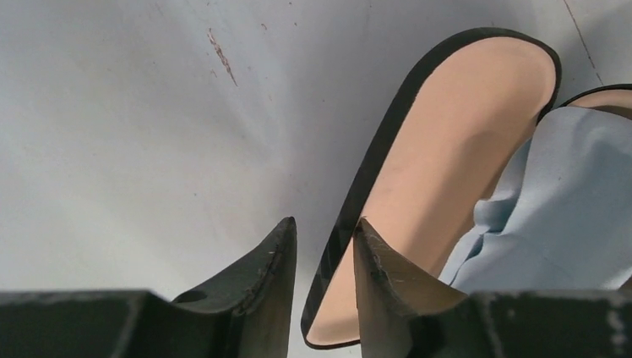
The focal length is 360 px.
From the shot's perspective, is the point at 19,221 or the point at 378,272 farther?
the point at 19,221

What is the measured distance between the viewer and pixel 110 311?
0.108 feet

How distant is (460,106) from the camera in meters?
0.125

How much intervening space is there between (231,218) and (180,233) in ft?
0.124

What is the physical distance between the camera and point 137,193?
8.06 inches

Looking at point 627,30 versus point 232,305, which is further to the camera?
point 627,30

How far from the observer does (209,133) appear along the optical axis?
17.3cm

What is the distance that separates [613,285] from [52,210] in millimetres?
285

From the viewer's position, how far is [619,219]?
0.113 metres

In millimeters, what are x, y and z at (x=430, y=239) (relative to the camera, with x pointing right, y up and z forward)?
(50, -26, 156)

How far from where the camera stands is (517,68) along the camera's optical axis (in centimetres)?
11.9

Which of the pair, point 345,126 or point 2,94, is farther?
point 2,94

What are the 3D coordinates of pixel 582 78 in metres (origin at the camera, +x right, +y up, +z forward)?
(0.095, 0.036, 0.125)

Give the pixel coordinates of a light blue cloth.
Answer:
(585, 205)

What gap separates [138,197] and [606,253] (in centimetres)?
21.6

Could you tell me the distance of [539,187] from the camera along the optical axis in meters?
0.124

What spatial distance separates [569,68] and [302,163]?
4.36 inches

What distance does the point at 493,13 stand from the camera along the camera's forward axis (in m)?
0.122
